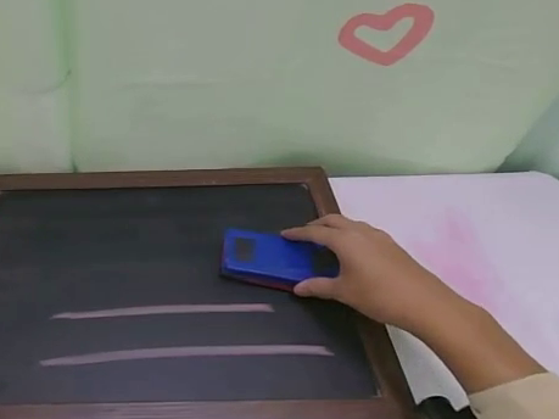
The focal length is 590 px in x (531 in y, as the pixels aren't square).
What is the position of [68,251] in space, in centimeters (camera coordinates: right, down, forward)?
(-21.0, 5.3, 59.6)

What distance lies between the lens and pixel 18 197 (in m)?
0.61

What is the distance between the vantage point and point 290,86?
0.65 m

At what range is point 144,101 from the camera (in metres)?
0.60

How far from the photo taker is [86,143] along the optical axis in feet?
2.08

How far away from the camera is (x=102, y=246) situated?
0.61 metres

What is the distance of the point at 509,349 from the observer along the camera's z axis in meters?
0.53

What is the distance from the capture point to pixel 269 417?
56.5 centimetres

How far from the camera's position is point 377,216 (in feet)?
2.45

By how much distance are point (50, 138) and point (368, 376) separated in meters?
0.40

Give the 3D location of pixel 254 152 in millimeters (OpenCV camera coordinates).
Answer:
(-27, -73, 721)

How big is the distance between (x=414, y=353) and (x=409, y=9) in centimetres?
34.7

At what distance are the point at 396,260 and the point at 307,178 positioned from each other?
181mm

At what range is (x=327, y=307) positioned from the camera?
0.63m

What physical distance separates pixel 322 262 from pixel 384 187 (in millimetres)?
209

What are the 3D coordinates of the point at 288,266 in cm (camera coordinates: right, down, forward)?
(0.6, 6.0, 62.5)
